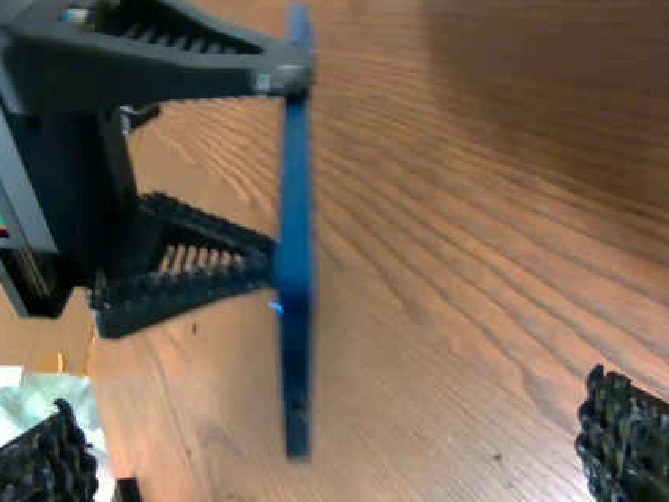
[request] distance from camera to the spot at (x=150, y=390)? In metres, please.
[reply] approx. 0.615 metres
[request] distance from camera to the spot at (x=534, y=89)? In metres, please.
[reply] approx. 0.242 metres
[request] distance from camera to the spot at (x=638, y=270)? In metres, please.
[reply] approx. 0.194 metres
